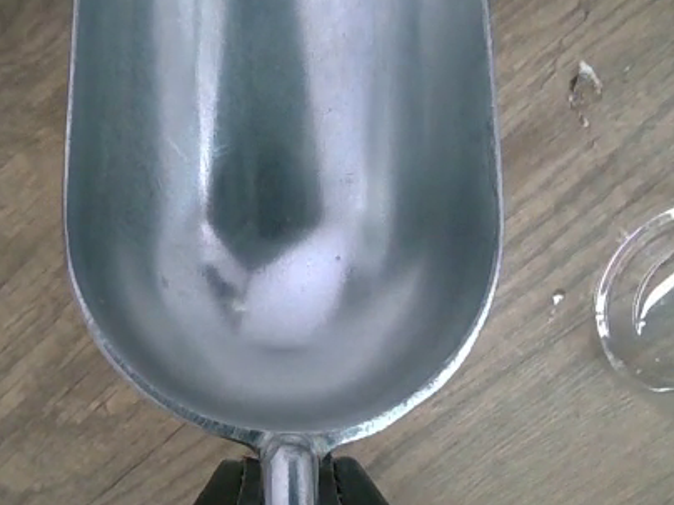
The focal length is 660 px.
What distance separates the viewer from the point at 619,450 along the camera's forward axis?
285mm

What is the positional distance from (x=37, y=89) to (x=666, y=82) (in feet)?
0.734

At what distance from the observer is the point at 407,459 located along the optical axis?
0.272 metres

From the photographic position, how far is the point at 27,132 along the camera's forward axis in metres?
0.219

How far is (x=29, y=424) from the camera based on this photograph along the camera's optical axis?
245 millimetres

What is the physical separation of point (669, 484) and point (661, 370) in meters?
0.056

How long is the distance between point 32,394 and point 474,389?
6.86 inches

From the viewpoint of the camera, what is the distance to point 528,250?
0.838 feet

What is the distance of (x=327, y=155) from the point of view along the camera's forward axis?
5.06 inches

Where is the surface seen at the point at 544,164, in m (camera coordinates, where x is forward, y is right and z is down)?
(0.248, 0.076, -0.033)

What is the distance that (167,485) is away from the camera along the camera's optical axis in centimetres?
26.0

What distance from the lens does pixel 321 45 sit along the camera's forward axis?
0.127m

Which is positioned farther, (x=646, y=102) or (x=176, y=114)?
(x=646, y=102)

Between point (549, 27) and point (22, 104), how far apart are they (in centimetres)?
18.5

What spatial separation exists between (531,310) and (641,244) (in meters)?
0.049

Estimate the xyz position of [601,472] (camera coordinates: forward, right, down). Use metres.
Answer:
(0.287, 0.113, 0.094)

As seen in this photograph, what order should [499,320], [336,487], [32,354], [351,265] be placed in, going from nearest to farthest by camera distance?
[336,487] → [351,265] → [32,354] → [499,320]

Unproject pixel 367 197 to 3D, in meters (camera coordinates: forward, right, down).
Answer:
(0.127, 0.006, -0.011)

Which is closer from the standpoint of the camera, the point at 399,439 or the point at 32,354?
the point at 32,354

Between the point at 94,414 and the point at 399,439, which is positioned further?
the point at 399,439

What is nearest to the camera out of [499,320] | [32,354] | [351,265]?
[351,265]

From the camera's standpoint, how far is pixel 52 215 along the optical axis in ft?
0.744

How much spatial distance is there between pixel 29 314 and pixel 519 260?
186mm
